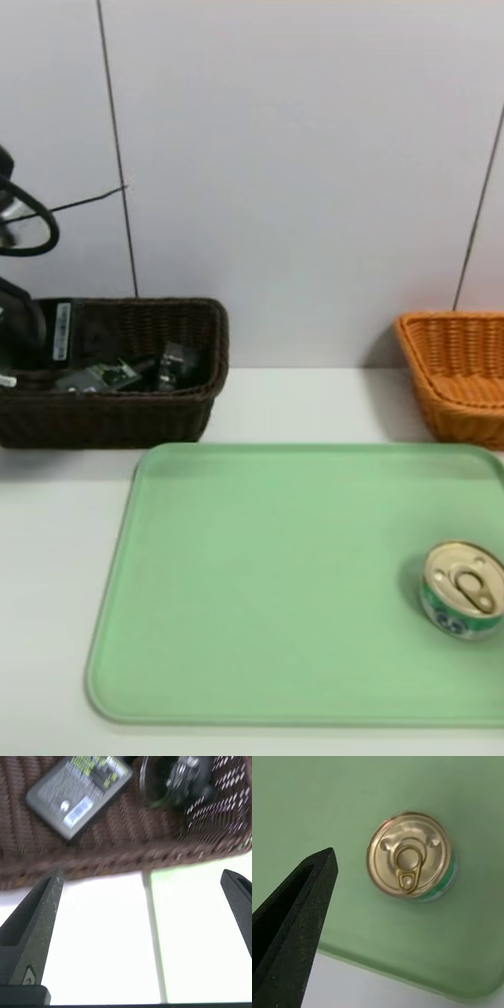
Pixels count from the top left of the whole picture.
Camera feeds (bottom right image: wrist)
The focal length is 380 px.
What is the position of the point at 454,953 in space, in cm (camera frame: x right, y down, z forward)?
(5.9, 5.5, 29.0)

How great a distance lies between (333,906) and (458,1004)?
133 millimetres

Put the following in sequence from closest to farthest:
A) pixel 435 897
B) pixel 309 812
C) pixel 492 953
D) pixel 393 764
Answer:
pixel 492 953
pixel 435 897
pixel 393 764
pixel 309 812

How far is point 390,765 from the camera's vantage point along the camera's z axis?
34.8 cm

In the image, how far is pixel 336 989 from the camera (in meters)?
0.324

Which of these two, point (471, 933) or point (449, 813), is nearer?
point (471, 933)

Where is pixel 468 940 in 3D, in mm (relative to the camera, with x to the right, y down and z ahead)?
(70, 45, 287)

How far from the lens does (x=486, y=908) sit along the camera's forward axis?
0.941 ft

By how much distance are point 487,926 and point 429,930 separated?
46mm

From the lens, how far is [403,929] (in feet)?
1.018

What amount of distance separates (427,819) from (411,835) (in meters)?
0.017

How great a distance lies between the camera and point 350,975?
322mm

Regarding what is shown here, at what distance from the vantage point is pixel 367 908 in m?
0.327

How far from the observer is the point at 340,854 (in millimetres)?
348

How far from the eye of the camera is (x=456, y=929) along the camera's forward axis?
0.293 metres

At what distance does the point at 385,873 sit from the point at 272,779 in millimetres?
179

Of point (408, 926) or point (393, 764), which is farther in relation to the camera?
point (393, 764)

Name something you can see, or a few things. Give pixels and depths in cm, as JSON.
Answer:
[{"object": "can", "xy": [409, 855], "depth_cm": 28.4}]
